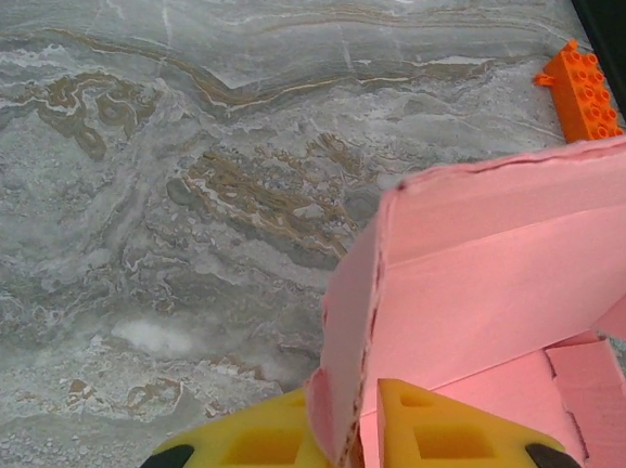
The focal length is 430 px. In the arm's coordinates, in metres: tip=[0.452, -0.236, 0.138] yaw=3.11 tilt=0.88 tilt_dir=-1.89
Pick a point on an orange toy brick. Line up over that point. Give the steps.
Orange toy brick: at (575, 80)
Spot straight below the gripper: (277, 410)
Gap right in the picture ≈ 0.197 m
Gap up in the picture ≈ 0.223 m
Picture right, in the arm's axes = (cos(yaw), sin(yaw)) = (cos(3.11), sin(3.11)) = (-1.000, 0.032)
Picture up, in the arm's axes = (-sin(yaw), cos(yaw)) = (-0.032, -1.000)
Move = gap right * picture right + gap up * picture up = 0.197 * (-1.000, 0.032) + 0.223 * (-0.032, -1.000) = (-0.204, -0.217) m
Target = tip + move = (0.452, -0.236) + (-0.204, -0.217) = (0.248, -0.453) m
Length of the move = sqrt((-0.204)^2 + (-0.217)^2) = 0.298 m
Lined up to begin with (within 0.02 m)? 0.298 >= 0.02, so no
